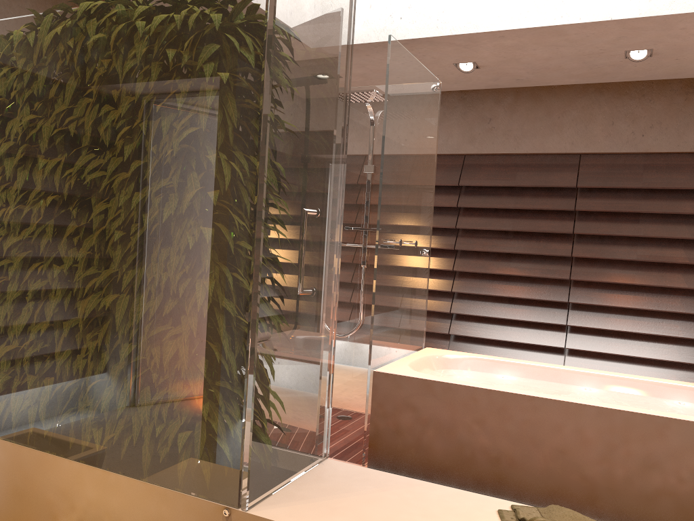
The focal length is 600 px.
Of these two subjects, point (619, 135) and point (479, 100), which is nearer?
point (619, 135)

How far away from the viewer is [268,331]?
120cm

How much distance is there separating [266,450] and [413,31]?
3356 mm

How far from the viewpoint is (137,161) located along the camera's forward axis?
1.29 m

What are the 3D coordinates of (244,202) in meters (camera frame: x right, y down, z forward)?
(-0.20, -0.11, 1.17)

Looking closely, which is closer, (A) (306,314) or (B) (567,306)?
(A) (306,314)

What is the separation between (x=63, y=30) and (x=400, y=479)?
1292 mm

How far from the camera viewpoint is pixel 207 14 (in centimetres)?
121

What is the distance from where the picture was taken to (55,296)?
140cm

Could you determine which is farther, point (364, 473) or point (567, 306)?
point (567, 306)

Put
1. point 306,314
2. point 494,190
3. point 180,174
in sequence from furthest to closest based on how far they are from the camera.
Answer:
1. point 494,190
2. point 306,314
3. point 180,174

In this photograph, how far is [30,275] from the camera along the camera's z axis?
4.70 ft

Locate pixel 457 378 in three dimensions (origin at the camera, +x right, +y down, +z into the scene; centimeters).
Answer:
(62, 67, 338)

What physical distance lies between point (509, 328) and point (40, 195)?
4.39 m

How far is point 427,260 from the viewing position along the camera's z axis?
3824 millimetres

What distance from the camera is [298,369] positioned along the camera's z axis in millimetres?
1317

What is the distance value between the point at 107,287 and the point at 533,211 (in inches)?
173

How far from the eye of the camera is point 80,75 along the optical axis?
1.36m

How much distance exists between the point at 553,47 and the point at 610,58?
45 cm

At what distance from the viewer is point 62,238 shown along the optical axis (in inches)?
54.6

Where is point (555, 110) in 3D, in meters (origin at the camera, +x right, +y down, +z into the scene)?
(1.75, -1.26, 5.05)

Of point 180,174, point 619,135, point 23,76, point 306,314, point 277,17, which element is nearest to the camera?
point 277,17

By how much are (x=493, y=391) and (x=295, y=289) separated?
181 cm
